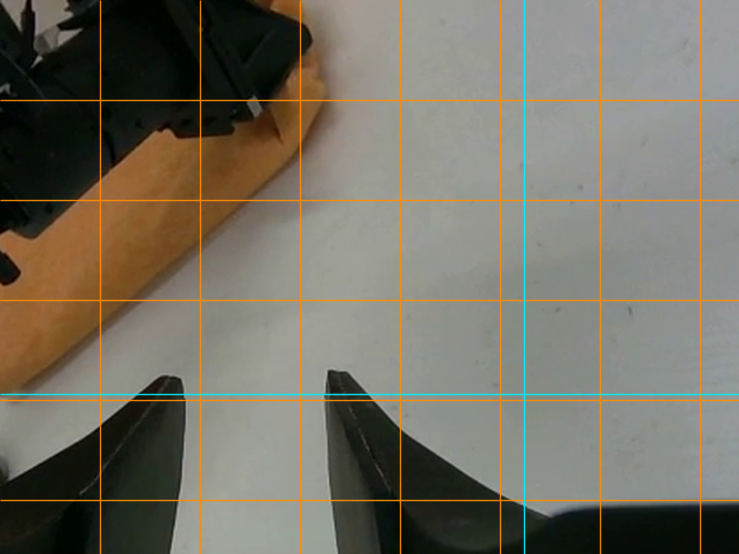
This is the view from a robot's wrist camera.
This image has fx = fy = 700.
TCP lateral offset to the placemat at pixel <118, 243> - 4.1 inches left.
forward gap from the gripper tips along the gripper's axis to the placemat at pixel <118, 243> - 10.2 inches.
